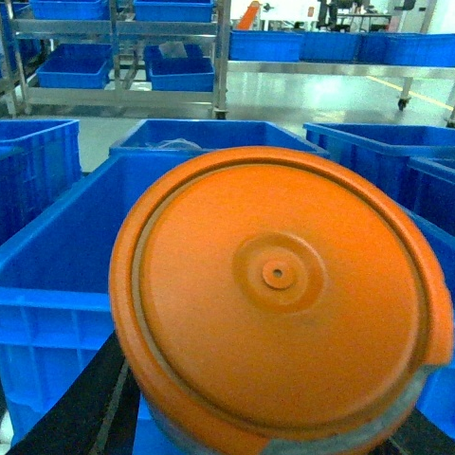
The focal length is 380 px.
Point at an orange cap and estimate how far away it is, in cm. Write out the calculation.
Pixel: (326, 329)
Edges: (115, 328), (435, 259)
Apparent span = sqrt((435 - 115)^2 + (328 - 259)^2) = 327 px
Real span ≈ 5.4 cm
Distance from the camera = focal length * real span / apparent span = 380 * 5.4 / 327 = 6.3 cm
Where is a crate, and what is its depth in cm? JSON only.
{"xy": [374, 151], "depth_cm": 64.9}
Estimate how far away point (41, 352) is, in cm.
20.6
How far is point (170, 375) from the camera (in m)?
0.062
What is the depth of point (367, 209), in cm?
6.4
